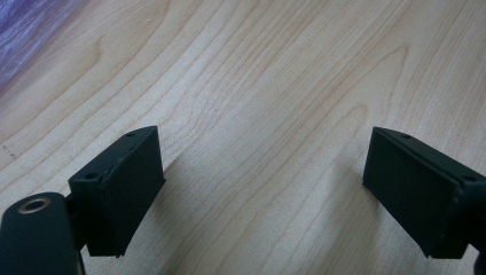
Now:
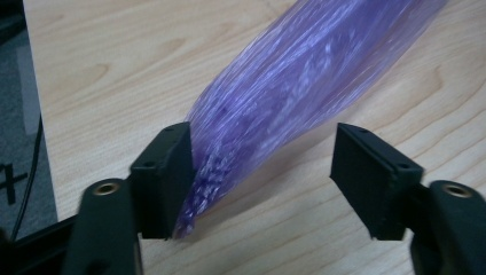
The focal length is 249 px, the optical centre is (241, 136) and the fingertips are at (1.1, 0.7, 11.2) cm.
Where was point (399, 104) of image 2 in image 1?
[40, 100]
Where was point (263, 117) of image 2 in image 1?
out of view
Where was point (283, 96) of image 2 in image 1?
out of view
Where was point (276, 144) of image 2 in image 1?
out of view
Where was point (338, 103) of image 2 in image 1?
out of view
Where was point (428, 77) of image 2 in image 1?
[86, 53]
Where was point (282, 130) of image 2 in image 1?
out of view
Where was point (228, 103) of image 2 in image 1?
out of view
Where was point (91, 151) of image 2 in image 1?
out of view
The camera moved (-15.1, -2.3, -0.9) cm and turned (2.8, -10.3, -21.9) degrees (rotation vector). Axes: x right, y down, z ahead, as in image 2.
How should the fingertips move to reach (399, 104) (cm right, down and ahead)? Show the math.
Same point in image 1: (40, 100)
Lens distortion: small
Corrected for the turn = (40, 100) rotated by (-2.8, 10.3, 21.9) degrees = (127, 59)
Disparity in x = 127 - 399 = -272 px
Pixels from centre = 127 - 241 = -114 px
Depth = (focal length × move right - pixels from centre × move ahead) / disparity = (249 × (-15.1) - (-114) × (-0.9)) / (-272) = (-3759.9 - 102.6) / (-272) = -3862.5 / (-272) = 14.2 cm
Right of the camera = (x - centre x) × depth / focal length = (399 - 241) × 14.2 / 249 = 9.0 cm
Down from the camera = (y - centre y) × depth / focal length = (104 - 136) × 14.2 / 249 = -1.8 cm
From the fingertips = (right, down, depth) - fingertips = (9.0, -1.8, 14.2) - (1.1, 0.7, 11.2) = (7.9, -2.5, 3.0) cm
Is that point where the fingertips would close? no
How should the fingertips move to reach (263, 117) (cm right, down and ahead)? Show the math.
Same point in image 1: out of view, so can't triangulate
Estimated depth ≈ 11.8 cm
Right of the camera = (x - centre x) × depth / focal length = (263 - 241) × 11.8 / 249 = 1.0 cm
Down from the camera = (y - centre y) × depth / focal length = (117 - 136) × 11.8 / 249 = -0.9 cm
From the fingertips = (right, down, depth) - fingertips = (1.0, -0.9, 11.8) - (1.1, 0.7, 11.2) = (-0.1, -1.6, 0.6) cm
Is that point where the fingertips would close? maybe
